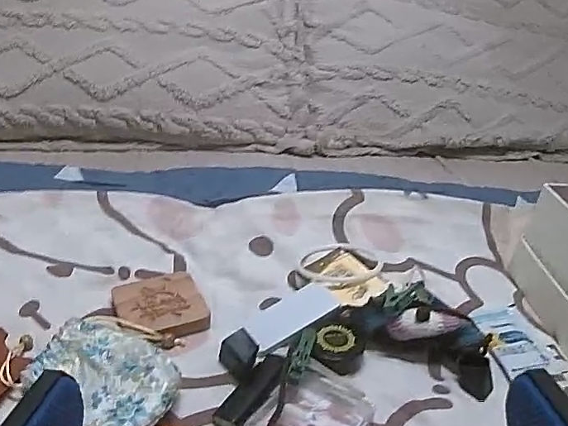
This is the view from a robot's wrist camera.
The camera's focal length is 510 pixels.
### If the floral pouch were slid to the wooden tag, which way would it move in the image, down or up?
up

### What horizontal direction, left or right, takes the floral pouch to the round black tin at pixel (337, 344) in this picture?
right

### Is the wooden tag less than 4 cm wide? Reply YES or NO.
NO

### Which direction, right or left, gets the round black tin at pixel (337, 344) over to the wooden tag?
left

